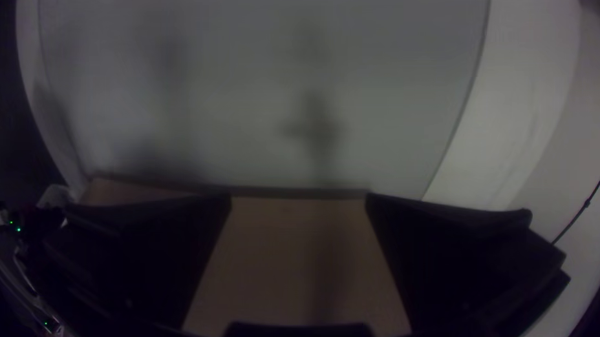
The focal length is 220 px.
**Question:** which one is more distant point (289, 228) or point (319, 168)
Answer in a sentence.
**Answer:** Point (319, 168), it's more distant.

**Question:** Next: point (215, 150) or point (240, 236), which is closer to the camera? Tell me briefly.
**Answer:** Closer: point (240, 236)

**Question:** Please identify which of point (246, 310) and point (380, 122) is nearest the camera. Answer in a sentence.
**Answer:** Point (246, 310) is closer.

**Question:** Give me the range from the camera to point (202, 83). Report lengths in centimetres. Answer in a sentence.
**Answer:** I'd estimate 57.1cm.

